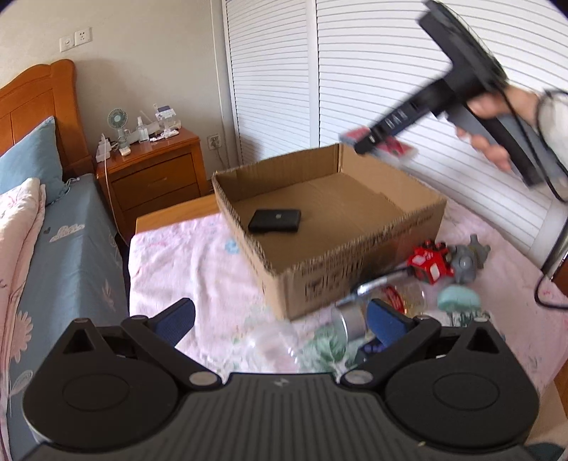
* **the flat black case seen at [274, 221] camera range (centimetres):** 35.8
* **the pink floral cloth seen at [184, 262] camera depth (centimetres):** 34.5
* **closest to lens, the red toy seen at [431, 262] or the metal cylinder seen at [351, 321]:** metal cylinder
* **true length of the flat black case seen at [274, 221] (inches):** 2.7
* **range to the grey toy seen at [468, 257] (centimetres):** 26.1
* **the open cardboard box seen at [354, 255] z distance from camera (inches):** 9.9
